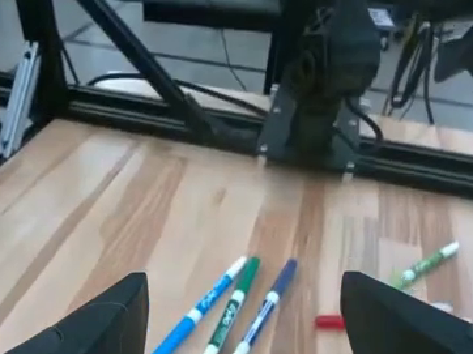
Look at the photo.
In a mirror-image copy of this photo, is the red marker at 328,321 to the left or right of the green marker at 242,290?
Left
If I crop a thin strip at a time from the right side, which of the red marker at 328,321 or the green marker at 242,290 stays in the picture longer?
The green marker
